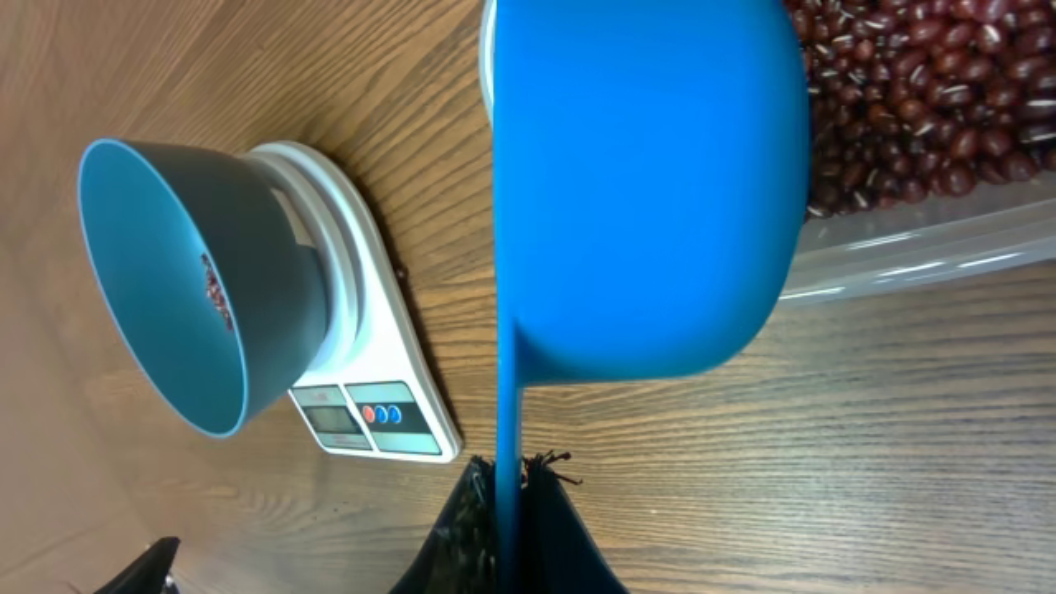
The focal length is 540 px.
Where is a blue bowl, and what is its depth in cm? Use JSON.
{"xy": [170, 230], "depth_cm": 34.5}
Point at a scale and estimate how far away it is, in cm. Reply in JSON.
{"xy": [365, 395], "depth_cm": 34.9}
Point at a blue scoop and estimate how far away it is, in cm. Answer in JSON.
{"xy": [654, 109], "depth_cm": 8.3}
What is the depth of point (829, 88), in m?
0.149
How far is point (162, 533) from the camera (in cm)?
85.5
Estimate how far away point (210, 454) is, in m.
0.611
